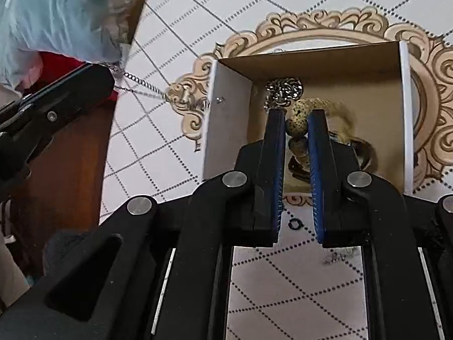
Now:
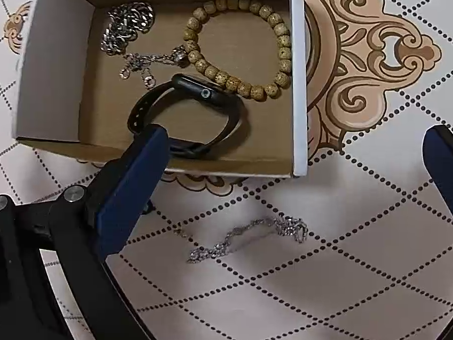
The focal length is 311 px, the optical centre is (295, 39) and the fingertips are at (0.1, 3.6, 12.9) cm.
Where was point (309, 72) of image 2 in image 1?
[418, 126]
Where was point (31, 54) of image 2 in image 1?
[214, 122]
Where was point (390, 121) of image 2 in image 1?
out of view
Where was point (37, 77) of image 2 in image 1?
[218, 137]
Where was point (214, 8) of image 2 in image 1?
[348, 82]
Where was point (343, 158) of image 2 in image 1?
[442, 185]
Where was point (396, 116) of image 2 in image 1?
out of view
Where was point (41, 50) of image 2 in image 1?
[221, 118]
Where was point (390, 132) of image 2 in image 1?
out of view
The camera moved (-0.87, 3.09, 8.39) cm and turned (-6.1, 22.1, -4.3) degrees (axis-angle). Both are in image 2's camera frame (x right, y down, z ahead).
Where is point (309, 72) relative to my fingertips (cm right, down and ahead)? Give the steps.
In image 1: (418, 126)
Lens distortion: too large to triangulate
Depth ≈ 21.0 cm
Right of the camera = (x - centre x) * depth / focal length = (309 - 295) * 21.0 / 311 = 0.9 cm
Down from the camera = (y - centre y) * depth / focal length = (72 - 39) * 21.0 / 311 = 2.2 cm
Offset = (right, down, depth) - fingertips = (0.9, 2.2, 21.0) - (0.1, 3.6, 12.9) = (0.8, -1.4, 8.1) cm
Is that point where the fingertips would close? no
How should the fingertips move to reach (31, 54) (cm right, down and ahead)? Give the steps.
In image 1: (214, 122)
Lens distortion: too large to triangulate
Depth ≈ 14.8 cm
Right of the camera ≈ -17.2 cm
Down from the camera ≈ 1.0 cm
Offset = (right, down, depth) - fingertips = (-17.2, 1.0, 14.8) - (0.1, 3.6, 12.9) = (-17.3, -2.6, 1.9) cm
Is that point where the fingertips would close? no
